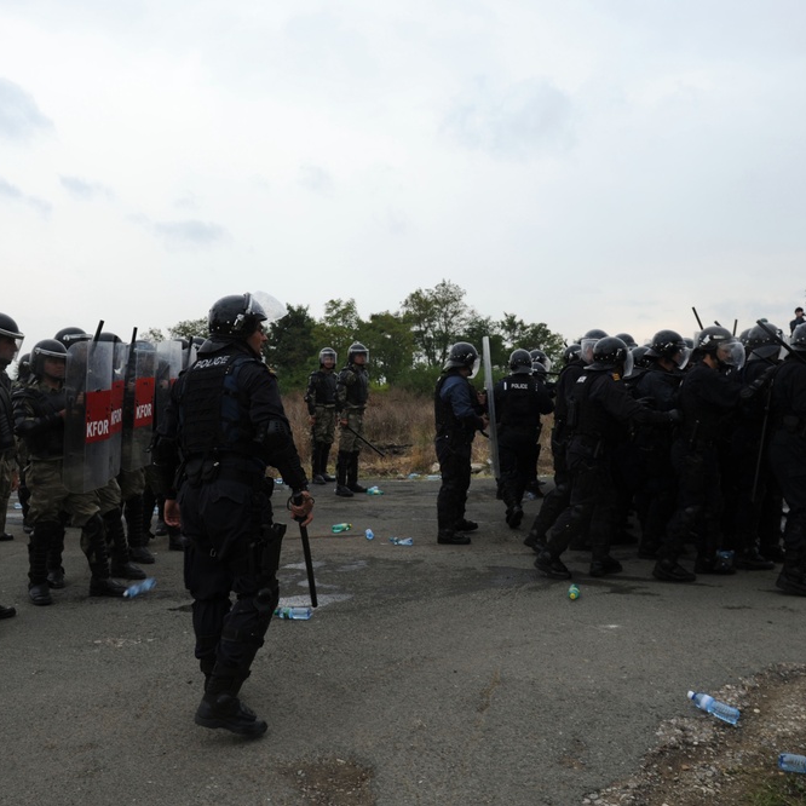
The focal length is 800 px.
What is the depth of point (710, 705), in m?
3.822
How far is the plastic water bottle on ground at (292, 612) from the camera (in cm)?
556.6
